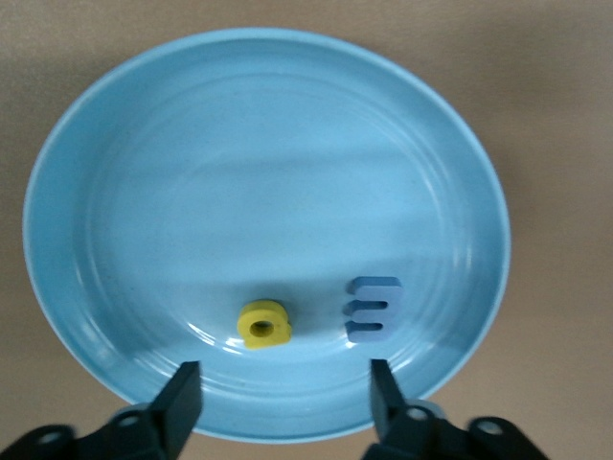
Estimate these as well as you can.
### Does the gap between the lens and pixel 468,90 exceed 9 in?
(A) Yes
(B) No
B

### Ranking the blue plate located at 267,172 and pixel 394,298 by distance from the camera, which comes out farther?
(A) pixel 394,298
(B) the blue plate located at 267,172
A

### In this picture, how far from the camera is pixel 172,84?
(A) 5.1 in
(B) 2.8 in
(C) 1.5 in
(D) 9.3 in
A

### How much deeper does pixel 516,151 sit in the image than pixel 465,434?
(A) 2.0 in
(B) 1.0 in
A

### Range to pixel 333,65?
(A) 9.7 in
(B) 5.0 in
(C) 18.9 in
B

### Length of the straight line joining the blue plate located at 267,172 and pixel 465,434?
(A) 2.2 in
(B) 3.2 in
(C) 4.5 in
C

